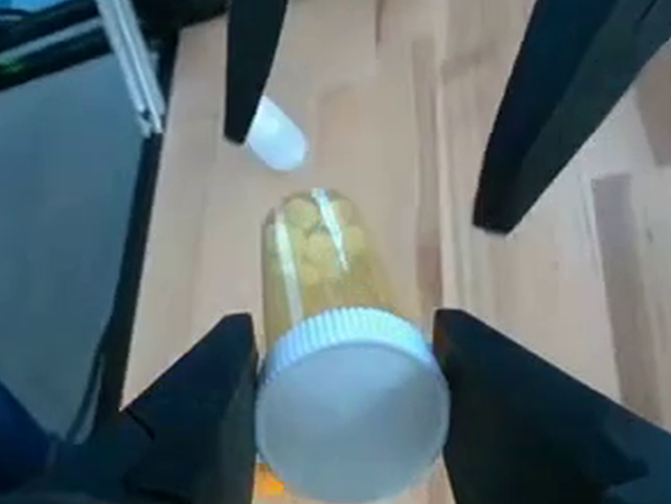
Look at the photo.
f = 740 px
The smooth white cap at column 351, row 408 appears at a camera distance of 9.6 centimeters.
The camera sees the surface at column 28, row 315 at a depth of 173.7 centimeters.
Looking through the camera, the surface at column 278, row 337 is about 10.6 centimeters away.
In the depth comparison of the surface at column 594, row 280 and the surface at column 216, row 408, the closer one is the surface at column 216, row 408.
